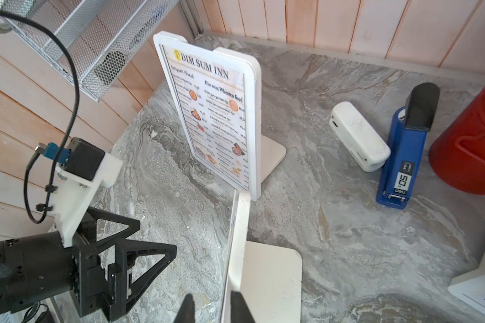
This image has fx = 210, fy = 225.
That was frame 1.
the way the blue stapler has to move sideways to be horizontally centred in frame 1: left.
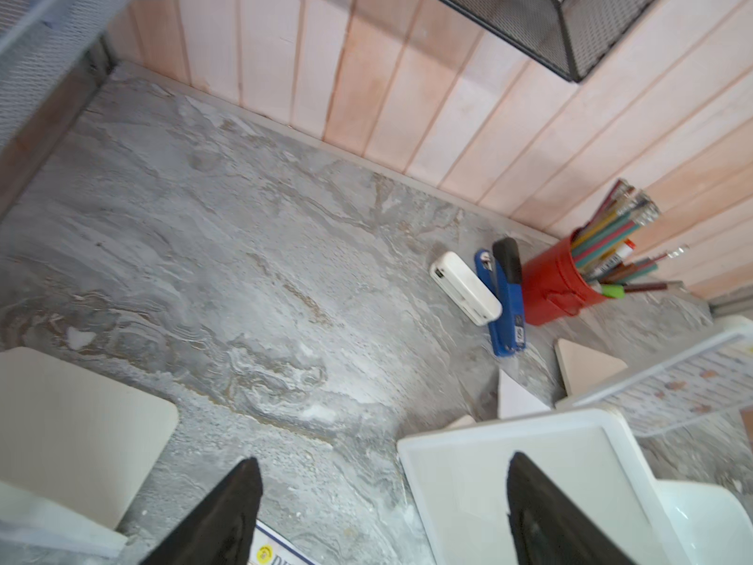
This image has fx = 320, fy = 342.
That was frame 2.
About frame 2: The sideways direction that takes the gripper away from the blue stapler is left.
